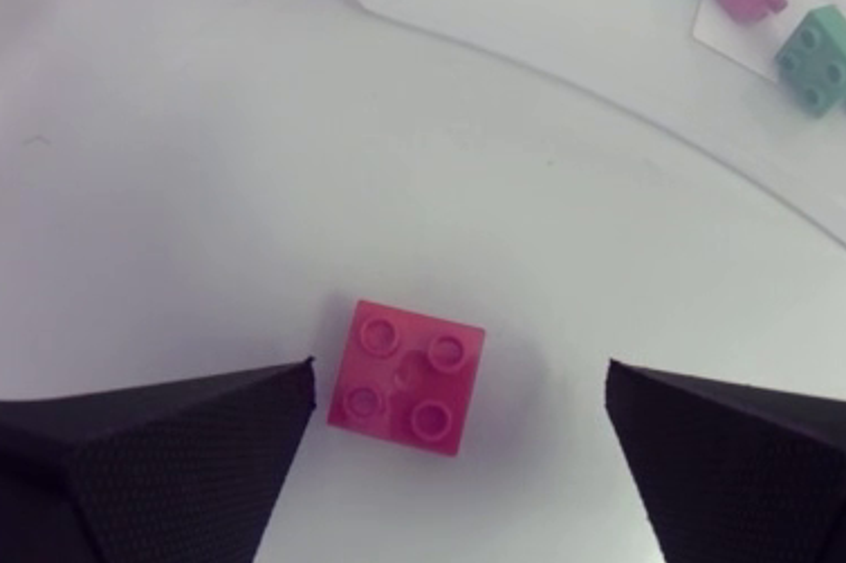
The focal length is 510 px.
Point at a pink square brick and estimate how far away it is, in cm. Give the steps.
Location: (409, 380)
Edge pixels: (340, 361), (472, 394)
Span in pixels = √((472 - 340)² + (394 - 361)²) = 136 px
Physical span ≈ 3.2 cm
Depth = focal length · physical span / span in pixels = 510 · 3.2 / 136 = 12.0 cm
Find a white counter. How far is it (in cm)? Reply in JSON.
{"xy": [106, 202], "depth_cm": 14.4}
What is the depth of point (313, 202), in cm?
14.7
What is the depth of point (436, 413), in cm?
11.3
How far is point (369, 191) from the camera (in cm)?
14.9
